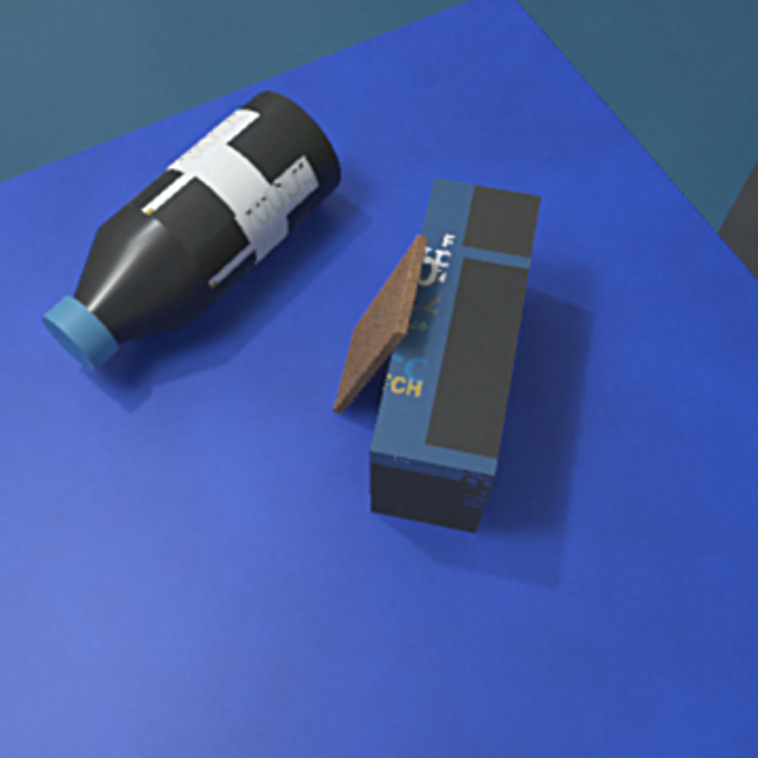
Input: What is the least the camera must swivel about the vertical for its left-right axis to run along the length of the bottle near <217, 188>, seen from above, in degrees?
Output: 50
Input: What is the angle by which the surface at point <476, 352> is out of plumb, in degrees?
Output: 90
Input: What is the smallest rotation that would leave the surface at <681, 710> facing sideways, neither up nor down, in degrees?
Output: 90
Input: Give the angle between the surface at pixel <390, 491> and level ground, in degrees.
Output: 90
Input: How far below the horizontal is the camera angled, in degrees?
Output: 63
